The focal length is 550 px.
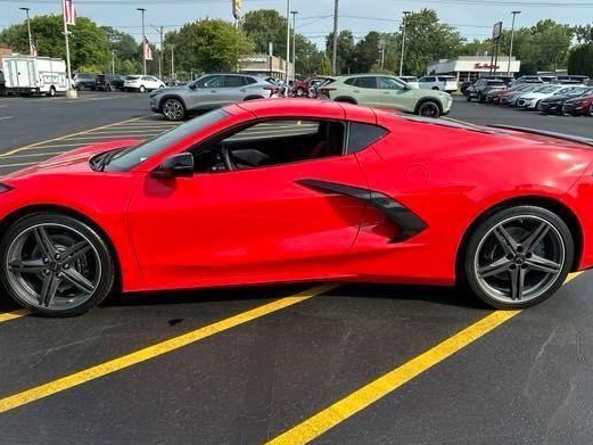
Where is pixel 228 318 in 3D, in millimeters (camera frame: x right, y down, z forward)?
(-448, 626, 3567)

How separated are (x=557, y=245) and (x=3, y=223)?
3.59 m

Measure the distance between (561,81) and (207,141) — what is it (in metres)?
48.6

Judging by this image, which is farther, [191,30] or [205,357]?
[191,30]

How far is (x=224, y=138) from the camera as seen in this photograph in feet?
11.7

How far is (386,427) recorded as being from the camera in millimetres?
2513

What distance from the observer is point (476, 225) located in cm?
361

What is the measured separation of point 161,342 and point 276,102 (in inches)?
69.2

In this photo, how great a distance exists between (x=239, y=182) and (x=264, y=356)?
3.54ft

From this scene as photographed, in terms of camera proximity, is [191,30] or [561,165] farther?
[191,30]

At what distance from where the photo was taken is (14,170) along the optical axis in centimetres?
852

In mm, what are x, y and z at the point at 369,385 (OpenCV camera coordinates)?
(378, 845, 2847)

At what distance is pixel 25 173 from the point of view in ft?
12.0

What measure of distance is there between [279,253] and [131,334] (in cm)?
104

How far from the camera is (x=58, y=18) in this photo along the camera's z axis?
78.3 metres

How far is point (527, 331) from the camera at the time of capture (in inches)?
137

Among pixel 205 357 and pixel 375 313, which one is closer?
pixel 205 357

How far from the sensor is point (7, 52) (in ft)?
254

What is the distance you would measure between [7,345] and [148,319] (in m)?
0.83

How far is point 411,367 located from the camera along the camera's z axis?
119 inches

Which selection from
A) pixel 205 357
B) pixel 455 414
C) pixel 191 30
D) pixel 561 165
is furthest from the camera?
pixel 191 30

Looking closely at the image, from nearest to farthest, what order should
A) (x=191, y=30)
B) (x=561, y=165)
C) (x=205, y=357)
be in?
(x=205, y=357) < (x=561, y=165) < (x=191, y=30)

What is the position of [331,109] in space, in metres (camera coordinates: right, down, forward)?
(0.24, -0.77, 3.70)
